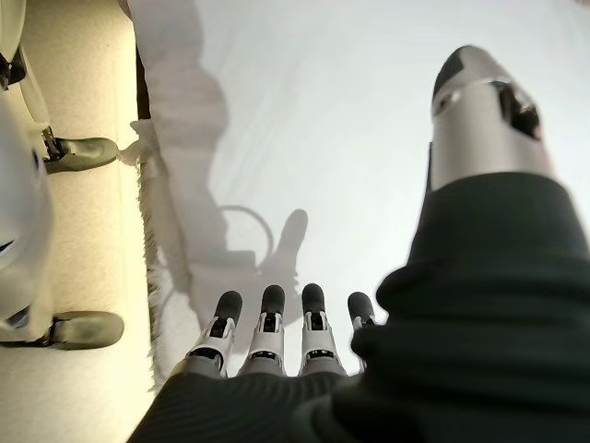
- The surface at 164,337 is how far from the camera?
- Maybe 11.3 inches.
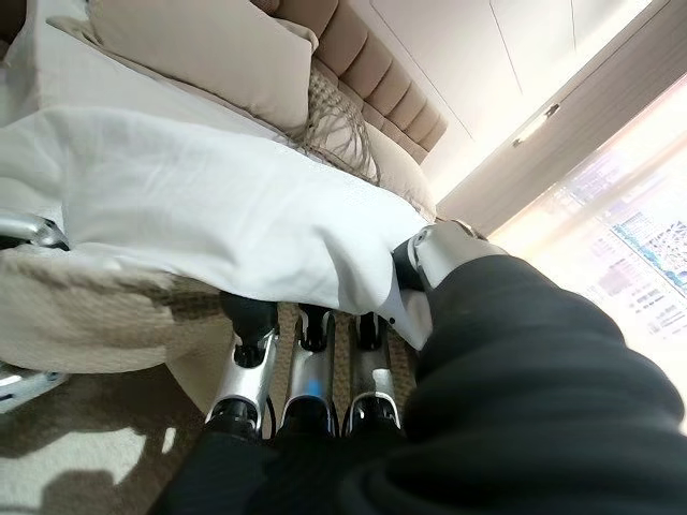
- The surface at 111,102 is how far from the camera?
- Maybe 22.1 inches.
